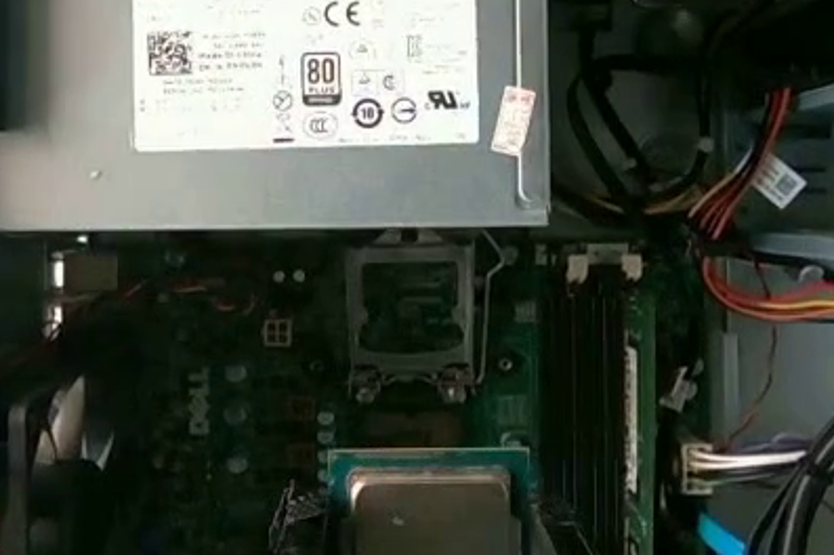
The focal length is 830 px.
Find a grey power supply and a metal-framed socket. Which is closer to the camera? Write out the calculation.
Grey power supply: pixel (261, 53), depth ≈ 18.8 cm
Metal-framed socket: pixel (406, 312), depth ≈ 32.9 cm
Compare the depths: 18.8 < 32.9
Answer: grey power supply
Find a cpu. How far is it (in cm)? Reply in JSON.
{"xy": [431, 547], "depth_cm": 15.0}
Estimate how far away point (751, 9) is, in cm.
32.5
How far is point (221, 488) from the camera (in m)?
0.327
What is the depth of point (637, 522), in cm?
30.3
